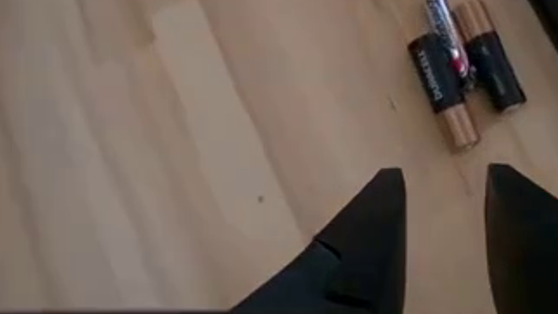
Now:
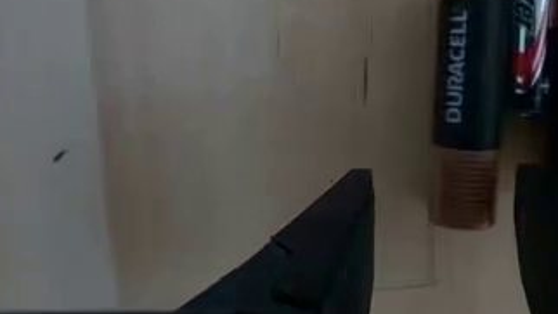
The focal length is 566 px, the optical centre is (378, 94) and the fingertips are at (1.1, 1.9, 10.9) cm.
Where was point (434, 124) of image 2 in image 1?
[431, 104]
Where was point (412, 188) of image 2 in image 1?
[434, 140]
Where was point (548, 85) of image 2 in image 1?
[474, 68]
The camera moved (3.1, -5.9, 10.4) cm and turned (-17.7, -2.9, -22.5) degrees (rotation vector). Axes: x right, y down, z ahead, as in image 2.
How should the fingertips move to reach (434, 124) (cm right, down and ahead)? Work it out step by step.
Same point in image 1: (431, 104)
Lens distortion: small
With the camera's turn undone = (431, 104) rotated by (17.7, 2.9, 22.5) degrees = (489, -45)
Shift in y = -45 - 124 = -169 px
Pixels from centre = -45 - 94 = -139 px
Depth = (focal length * move down - pixels from centre * move ahead) / shift = (566 * (-5.9) - (-139) * 10.4) / (-169) = (-3339.4 - (-1445.6)) / (-169) = -1893.8 / (-169) = 11.2 cm
Right of the camera = (x - centre x) * depth / focal length = (434 - 378) * 11.2 / 566 = 1.1 cm
Down from the camera = (y - centre y) * depth / focal length = (124 - 94) * 11.2 / 566 = 0.6 cm
Offset = (right, down, depth) - fingertips = (1.1, 0.6, 11.2) - (1.1, 1.9, 10.9) = (0.0, -1.3, 0.3) cm
Between the fingers? maybe
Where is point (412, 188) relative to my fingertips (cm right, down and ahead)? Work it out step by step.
Same point in image 1: (434, 140)
Lens distortion: small
With the camera's turn undone = (434, 140) rotated by (17.7, 2.9, 22.5) degrees = (476, -8)
Shift in y = -8 - 188 = -196 px
Pixels from centre = -8 - 94 = -102 px
Depth = (focal length * move down - pixels from centre * move ahead) / shift = (566 * (-5.9) - (-102) * 10.4) / (-196) = (-3339.4 - (-1060.8)) / (-196) = -2278.6 / (-196) = 11.6 cm
Right of the camera = (x - centre x) * depth / focal length = (412 - 378) * 11.6 / 566 = 0.7 cm
Down from the camera = (y - centre y) * depth / focal length = (188 - 94) * 11.6 / 566 = 1.9 cm
Offset = (right, down, depth) - fingertips = (0.7, 1.9, 11.6) - (1.1, 1.9, 10.9) = (-0.4, 0.0, 0.7) cm
Between the fingers? maybe
